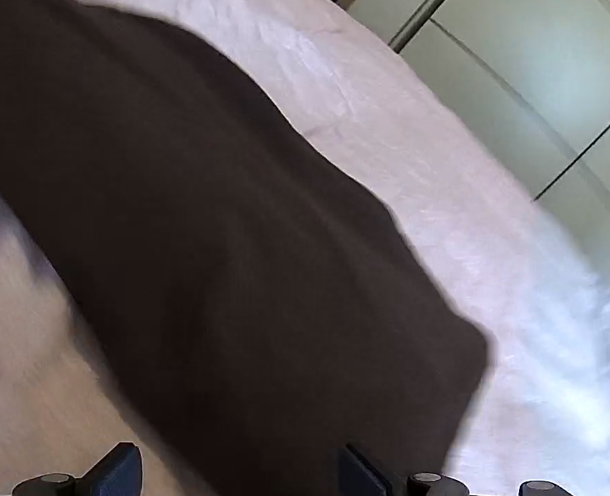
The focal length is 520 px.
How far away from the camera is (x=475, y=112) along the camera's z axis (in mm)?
2032

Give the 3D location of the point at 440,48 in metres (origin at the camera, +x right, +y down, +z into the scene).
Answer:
(0.596, -0.876, 2.083)

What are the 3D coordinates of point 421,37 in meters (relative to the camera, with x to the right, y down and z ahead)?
(0.525, -0.940, 2.114)

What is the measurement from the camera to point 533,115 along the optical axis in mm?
1935

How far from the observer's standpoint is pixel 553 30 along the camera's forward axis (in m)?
1.914

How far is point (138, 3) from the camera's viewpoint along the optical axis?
0.600 m

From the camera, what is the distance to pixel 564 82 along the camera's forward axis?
1903 mm

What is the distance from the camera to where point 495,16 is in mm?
1995

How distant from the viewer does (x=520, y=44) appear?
6.452ft

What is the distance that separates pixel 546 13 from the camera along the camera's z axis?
1.919m

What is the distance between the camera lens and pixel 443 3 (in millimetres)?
2072
